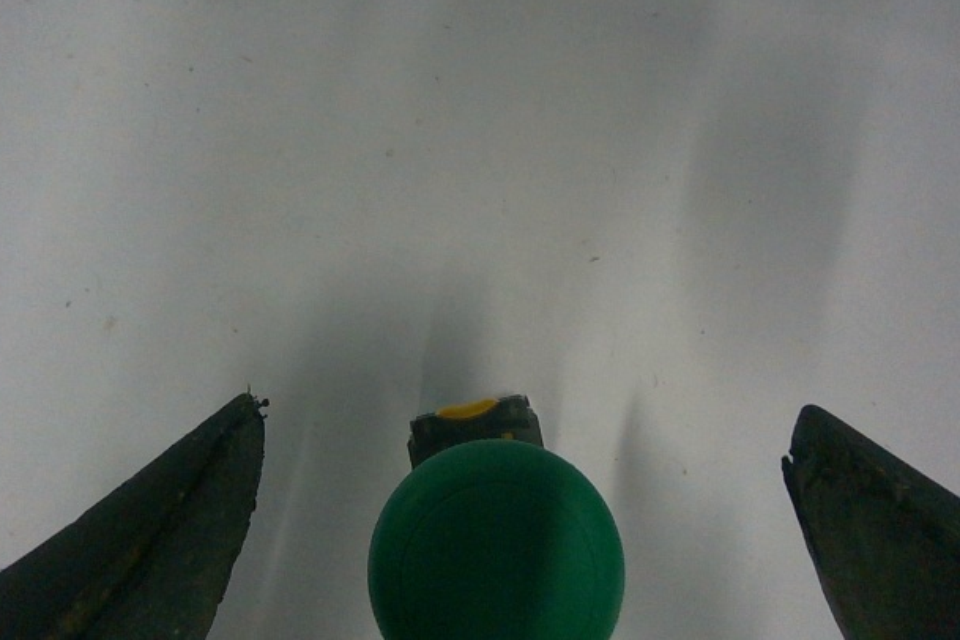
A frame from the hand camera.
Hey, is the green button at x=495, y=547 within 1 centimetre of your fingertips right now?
no
